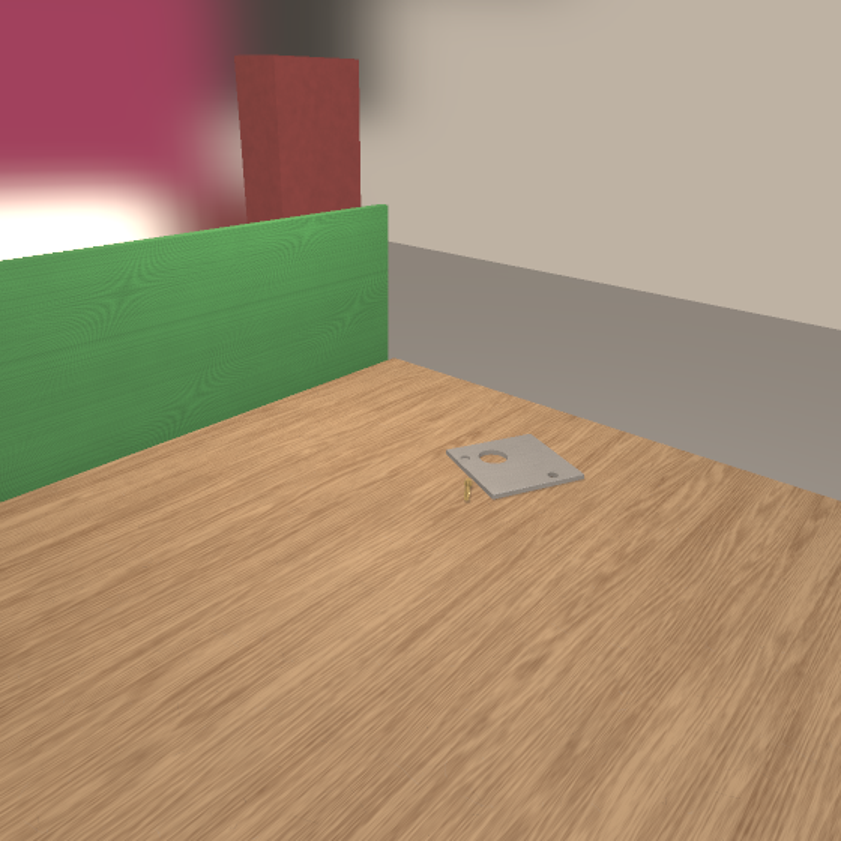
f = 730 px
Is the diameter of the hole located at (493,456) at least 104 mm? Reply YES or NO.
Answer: NO
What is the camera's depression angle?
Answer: 25 degrees
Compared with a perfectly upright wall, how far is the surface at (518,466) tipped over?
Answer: 90 degrees
